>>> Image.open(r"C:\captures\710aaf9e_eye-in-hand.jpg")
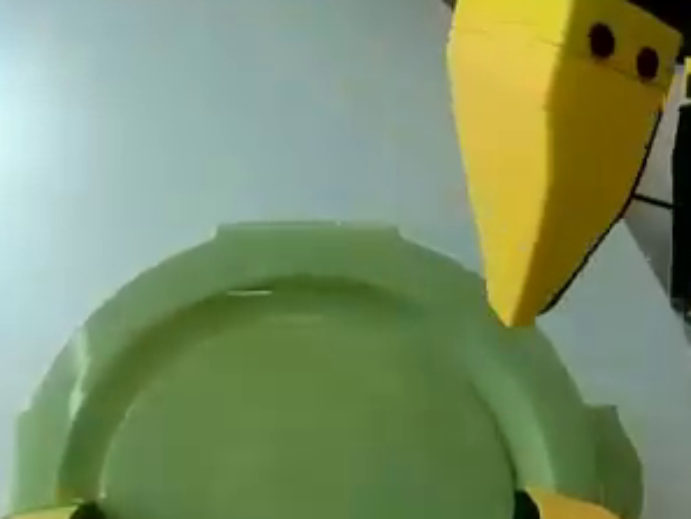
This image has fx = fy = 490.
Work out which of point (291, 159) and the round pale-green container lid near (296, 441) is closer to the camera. round pale-green container lid near (296, 441)
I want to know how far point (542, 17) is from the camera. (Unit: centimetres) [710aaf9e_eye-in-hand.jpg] 5.0
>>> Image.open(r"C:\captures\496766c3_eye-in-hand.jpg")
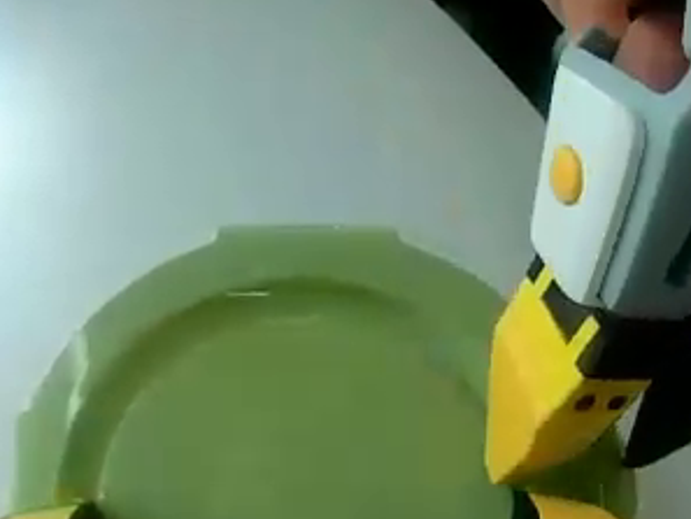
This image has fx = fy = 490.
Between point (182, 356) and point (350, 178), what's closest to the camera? point (182, 356)
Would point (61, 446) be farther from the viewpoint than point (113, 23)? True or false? False
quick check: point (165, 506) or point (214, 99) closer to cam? point (165, 506)
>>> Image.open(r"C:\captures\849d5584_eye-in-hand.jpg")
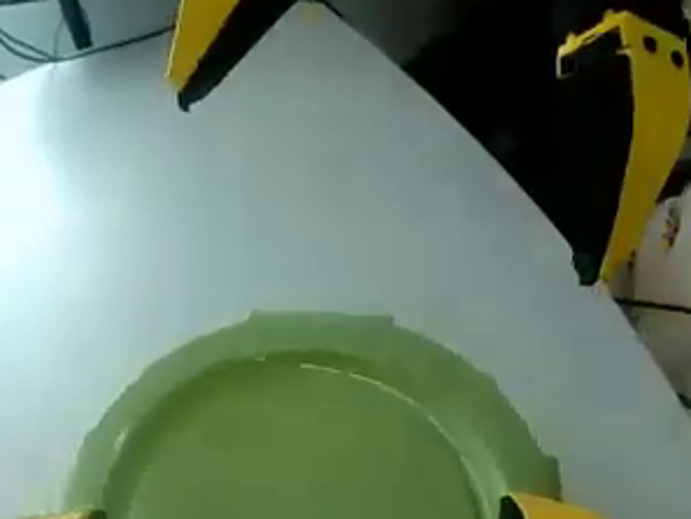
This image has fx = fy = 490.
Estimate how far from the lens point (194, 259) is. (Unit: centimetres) 30.6
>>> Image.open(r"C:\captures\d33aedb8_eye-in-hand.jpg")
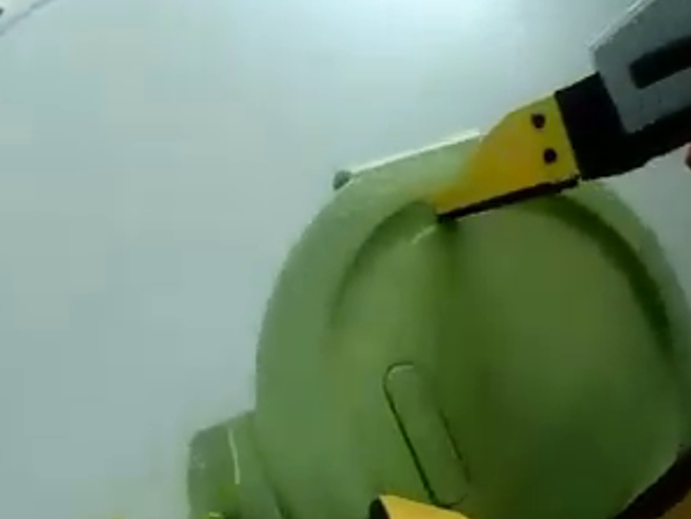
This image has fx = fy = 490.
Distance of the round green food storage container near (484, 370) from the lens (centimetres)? 13.9
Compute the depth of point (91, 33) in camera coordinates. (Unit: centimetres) 25.2
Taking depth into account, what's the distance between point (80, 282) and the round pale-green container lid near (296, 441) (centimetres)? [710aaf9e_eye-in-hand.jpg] 14.5
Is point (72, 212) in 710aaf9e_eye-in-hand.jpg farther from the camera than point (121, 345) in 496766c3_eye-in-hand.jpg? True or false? True
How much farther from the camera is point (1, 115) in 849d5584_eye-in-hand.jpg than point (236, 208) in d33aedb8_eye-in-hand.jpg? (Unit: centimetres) 26.2
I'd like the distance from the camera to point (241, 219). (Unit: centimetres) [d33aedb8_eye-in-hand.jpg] 22.1
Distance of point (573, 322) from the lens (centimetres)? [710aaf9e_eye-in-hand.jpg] 21.9
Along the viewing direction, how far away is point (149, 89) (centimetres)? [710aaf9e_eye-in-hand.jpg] 26.0
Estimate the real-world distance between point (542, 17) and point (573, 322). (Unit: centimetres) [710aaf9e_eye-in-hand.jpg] 19.9
